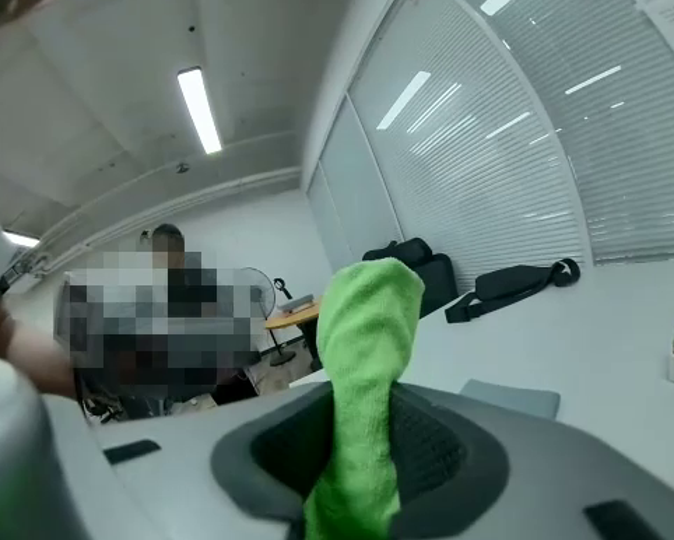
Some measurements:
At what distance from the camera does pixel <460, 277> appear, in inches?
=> 42.3 inches.
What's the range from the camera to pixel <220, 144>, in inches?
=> 84.1 inches.
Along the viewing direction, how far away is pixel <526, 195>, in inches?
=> 24.0 inches.
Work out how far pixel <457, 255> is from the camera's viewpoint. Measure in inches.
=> 41.2 inches.
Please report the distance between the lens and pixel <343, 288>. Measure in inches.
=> 4.6 inches.
